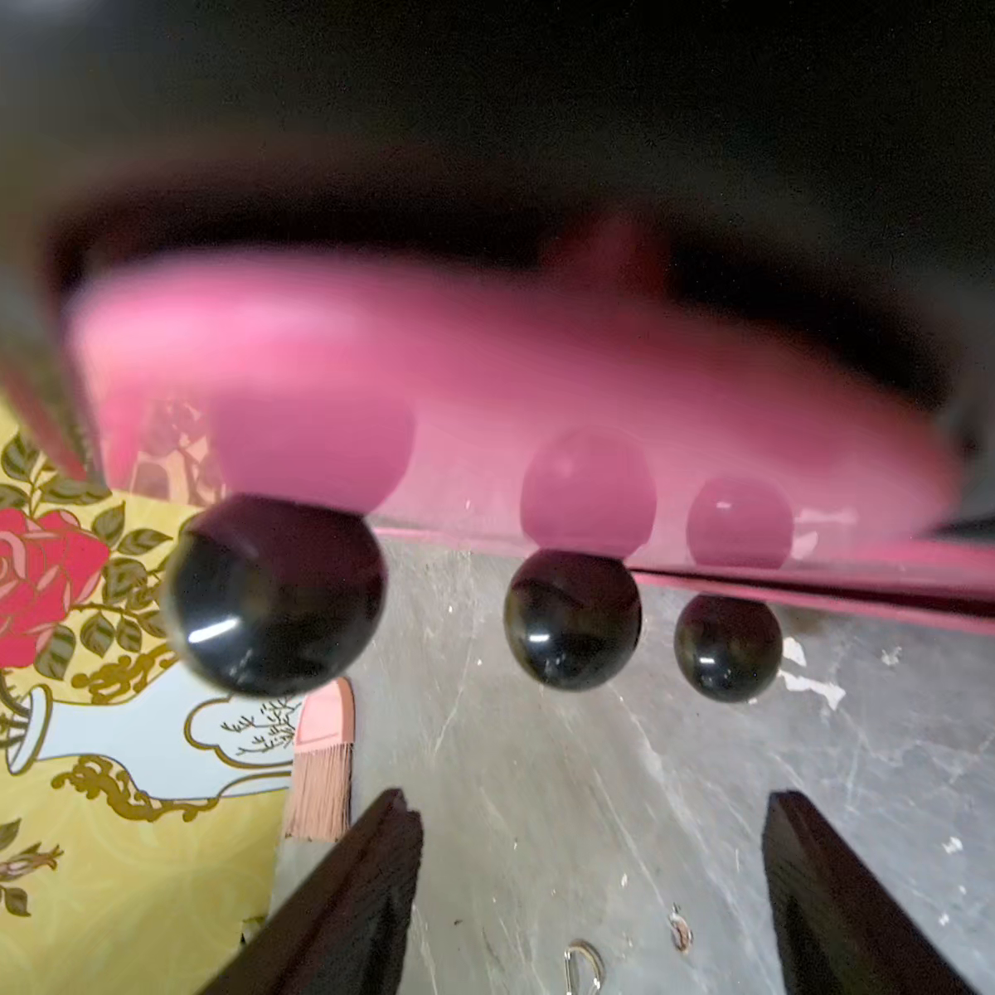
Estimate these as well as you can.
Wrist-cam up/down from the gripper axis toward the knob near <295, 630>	up
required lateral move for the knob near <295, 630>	left
